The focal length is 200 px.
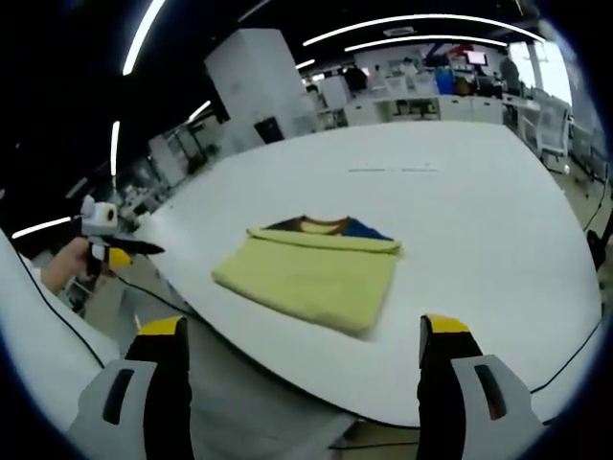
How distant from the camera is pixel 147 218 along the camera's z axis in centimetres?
132.9

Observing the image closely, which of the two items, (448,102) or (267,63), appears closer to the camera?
(448,102)

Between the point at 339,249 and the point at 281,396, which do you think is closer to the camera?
the point at 281,396

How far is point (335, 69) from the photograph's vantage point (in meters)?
3.94

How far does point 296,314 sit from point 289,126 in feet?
10.11

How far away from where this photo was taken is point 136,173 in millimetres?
4654

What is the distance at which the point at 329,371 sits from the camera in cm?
21.3

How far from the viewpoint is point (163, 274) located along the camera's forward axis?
557mm

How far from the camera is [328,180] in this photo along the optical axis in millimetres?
623

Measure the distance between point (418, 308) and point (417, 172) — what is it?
1.326ft

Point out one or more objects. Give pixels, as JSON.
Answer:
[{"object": "table", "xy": [479, 220]}]

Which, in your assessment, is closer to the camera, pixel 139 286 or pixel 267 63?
pixel 139 286

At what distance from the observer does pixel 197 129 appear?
234.85 inches

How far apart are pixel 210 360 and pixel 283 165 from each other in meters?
0.83

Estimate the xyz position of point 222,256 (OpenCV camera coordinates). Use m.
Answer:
(-0.212, 0.067, 0.506)

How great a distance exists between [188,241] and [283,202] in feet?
1.31

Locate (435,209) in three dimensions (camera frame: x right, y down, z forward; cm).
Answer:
(27.5, -4.5, 35.8)

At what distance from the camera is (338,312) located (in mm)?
262
